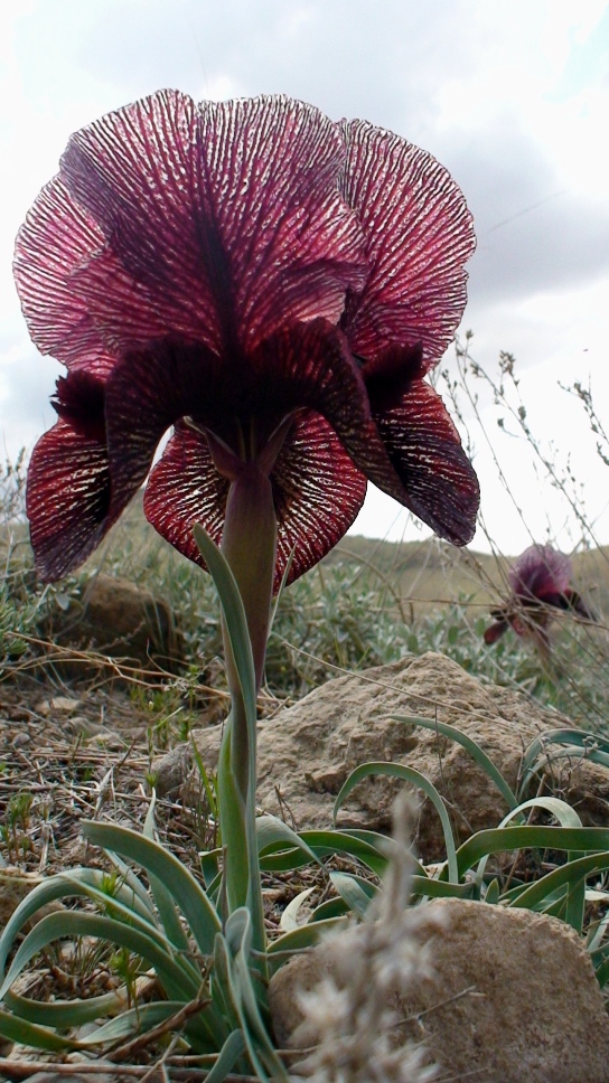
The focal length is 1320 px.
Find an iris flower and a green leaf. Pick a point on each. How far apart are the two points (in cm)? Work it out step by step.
Iris flower: pixel (243, 329), depth ≈ 33.8 cm
Green leaf: pixel (246, 684), depth ≈ 32.5 cm
Offset in the image plane ≈ 8.9 cm
Depth offset = 33.8 - 32.5 = 1.3 cm
Total distance = sqrt(offset in the image plane^2 + depth offset^2) = sqrt(8.9^2 + 1.3^2) = 9.0 cm
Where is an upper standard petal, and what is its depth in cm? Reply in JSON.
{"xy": [217, 216], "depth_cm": 33.1}
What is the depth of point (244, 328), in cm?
33.8
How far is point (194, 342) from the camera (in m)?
0.33
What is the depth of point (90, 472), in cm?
36.7
